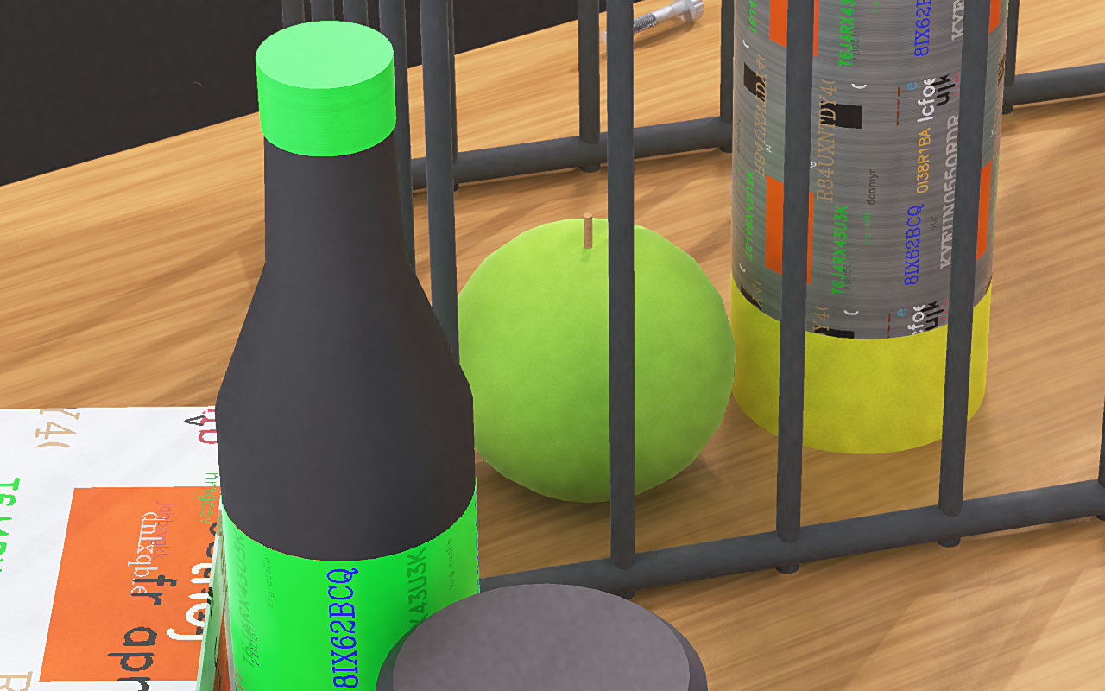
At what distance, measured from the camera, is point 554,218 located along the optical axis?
3.969ft

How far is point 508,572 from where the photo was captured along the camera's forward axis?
41.59 inches

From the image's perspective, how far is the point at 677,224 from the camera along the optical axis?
120.6cm

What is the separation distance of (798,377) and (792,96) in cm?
8.7

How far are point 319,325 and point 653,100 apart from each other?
1.432ft

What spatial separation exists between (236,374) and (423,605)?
0.070 metres

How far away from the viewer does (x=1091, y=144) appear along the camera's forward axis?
1.243m

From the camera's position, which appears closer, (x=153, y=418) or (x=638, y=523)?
(x=153, y=418)

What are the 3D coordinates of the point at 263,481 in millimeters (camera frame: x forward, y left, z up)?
(865, 66, -31)

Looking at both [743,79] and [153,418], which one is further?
[743,79]

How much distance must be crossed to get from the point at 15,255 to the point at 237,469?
34.4cm

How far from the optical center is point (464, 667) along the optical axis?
2.777 feet

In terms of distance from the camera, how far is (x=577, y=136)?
122.9 cm

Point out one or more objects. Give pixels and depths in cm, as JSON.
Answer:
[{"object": "bottle", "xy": [338, 391], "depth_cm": 85.3}]

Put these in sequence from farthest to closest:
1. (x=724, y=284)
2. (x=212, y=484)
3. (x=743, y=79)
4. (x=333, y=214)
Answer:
(x=724, y=284) > (x=743, y=79) > (x=212, y=484) > (x=333, y=214)

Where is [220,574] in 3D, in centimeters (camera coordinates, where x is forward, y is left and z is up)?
(95.5, 8.3, -5.8)

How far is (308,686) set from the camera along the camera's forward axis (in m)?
0.894

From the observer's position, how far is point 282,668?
0.894m
